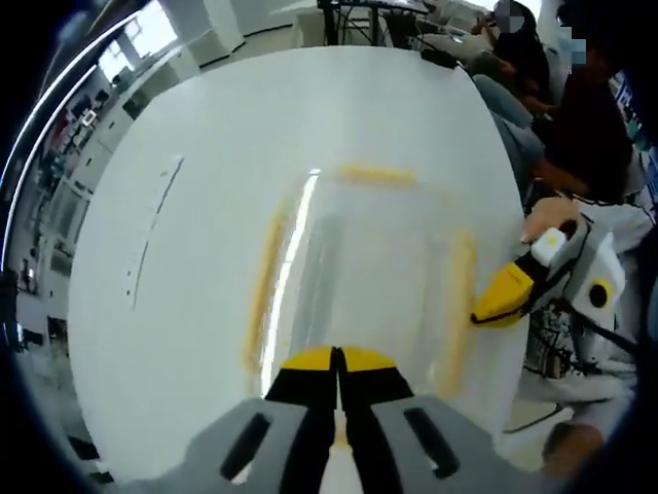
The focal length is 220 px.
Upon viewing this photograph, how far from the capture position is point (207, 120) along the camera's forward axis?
1.144 feet

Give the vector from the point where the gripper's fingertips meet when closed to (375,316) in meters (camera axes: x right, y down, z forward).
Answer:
(0.043, 0.018, 0.077)

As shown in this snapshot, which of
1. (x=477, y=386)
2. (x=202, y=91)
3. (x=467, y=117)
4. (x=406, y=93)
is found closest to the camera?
(x=477, y=386)

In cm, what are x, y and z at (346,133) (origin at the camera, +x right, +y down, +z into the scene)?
(1.8, -16.0, 28.0)

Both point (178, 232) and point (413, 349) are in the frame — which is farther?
point (178, 232)

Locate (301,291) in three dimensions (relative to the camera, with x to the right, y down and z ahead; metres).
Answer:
(-0.033, 0.047, 0.218)

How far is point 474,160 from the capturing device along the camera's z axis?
0.804ft

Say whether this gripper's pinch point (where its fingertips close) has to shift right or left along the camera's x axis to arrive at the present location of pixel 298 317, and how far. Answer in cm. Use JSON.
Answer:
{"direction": "left", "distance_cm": 3.3}

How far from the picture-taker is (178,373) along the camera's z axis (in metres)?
0.199

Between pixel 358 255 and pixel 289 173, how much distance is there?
0.140 metres

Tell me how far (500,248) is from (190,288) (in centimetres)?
38.9

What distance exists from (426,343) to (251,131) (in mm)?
389

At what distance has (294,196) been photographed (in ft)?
0.836

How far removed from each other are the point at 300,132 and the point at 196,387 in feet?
1.267

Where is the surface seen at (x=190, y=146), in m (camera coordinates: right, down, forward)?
(-0.283, -0.196, 0.327)

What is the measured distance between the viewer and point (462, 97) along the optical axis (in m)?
0.295

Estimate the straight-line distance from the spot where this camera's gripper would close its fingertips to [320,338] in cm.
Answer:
8.7

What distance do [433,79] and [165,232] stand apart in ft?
1.901

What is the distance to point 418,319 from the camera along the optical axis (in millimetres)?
195

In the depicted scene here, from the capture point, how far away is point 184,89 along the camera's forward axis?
1.557 feet

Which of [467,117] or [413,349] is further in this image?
[467,117]

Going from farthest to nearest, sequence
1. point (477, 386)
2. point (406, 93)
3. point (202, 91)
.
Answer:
point (202, 91)
point (406, 93)
point (477, 386)

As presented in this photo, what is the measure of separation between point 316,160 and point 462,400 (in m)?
0.340

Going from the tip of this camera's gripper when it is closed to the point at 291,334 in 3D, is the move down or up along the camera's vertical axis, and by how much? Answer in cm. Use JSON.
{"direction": "down", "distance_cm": 4.0}

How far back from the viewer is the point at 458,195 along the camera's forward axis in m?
0.231

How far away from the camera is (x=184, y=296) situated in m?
0.231

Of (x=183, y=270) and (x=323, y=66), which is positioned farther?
(x=323, y=66)
